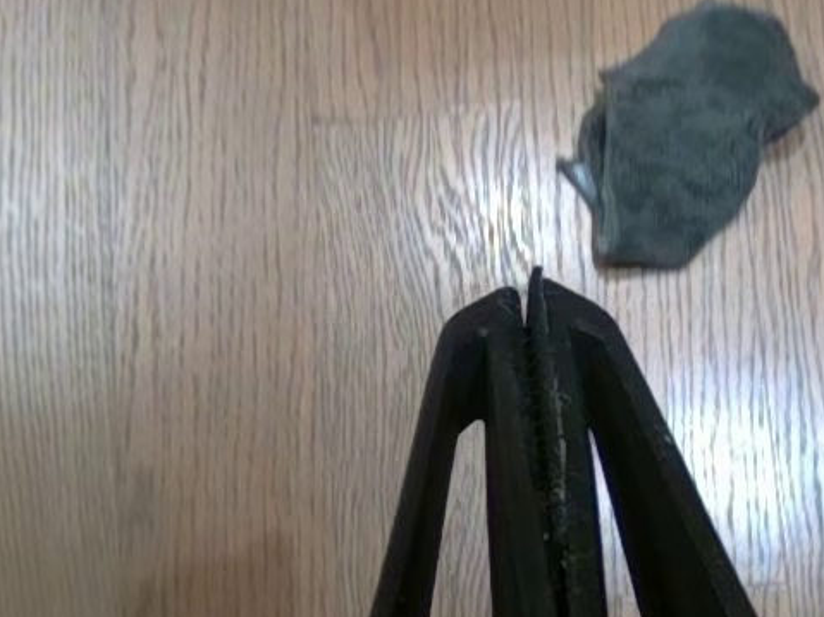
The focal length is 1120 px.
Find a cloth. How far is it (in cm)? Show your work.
Position in the image: (683, 158)
Endpoints: (594, 249), (764, 12)
Size in the image = sqrt((764 - 594)^2 + (249 - 12)^2) = 292 px
Real size ≈ 16.3 cm
Depth = focal length * real size / size in the image = 1120 * 16.3 / 292 = 62.5 cm
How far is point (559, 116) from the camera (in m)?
0.659
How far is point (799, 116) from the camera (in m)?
0.626
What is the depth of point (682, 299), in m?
0.640
